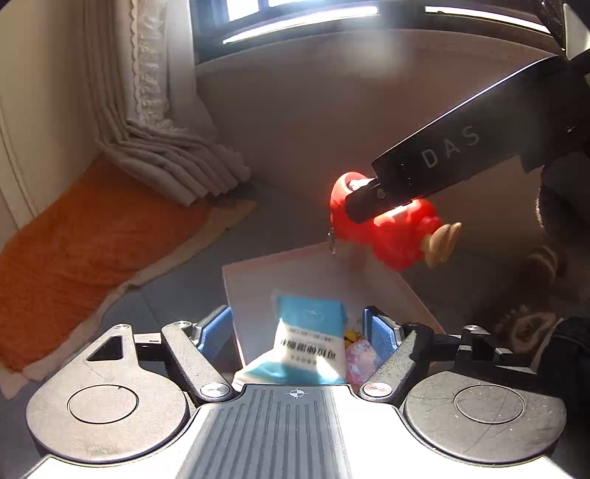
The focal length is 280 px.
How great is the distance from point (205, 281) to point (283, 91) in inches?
13.67

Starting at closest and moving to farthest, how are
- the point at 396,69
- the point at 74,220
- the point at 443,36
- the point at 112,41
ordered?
the point at 443,36
the point at 396,69
the point at 112,41
the point at 74,220

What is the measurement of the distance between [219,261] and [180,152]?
0.236m

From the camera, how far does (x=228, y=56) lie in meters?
0.438

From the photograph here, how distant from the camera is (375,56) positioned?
0.285m

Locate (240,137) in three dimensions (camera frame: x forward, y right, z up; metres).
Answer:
(0.571, -0.122, 0.233)

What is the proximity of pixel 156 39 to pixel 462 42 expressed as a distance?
540mm

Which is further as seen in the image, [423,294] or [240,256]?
[240,256]

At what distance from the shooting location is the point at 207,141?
0.516 metres

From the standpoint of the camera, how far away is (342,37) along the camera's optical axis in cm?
29.3

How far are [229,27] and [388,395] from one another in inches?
25.94

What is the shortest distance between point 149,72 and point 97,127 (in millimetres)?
157

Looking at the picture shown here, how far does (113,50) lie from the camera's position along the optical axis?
0.341 meters

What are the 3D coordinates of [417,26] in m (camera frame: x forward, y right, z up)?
(0.277, 0.178, 0.316)

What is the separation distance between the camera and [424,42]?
0.757 ft

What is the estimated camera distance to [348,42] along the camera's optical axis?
0.293m

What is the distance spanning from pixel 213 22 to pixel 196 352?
69.9 centimetres

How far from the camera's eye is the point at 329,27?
1.212 feet

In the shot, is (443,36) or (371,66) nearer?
(443,36)

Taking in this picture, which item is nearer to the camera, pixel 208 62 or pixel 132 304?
pixel 132 304

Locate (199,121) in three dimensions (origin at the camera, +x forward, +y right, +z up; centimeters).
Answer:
(57.4, -22.7, 28.4)

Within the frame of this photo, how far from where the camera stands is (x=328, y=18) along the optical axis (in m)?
0.363

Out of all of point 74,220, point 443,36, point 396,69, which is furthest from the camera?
point 74,220
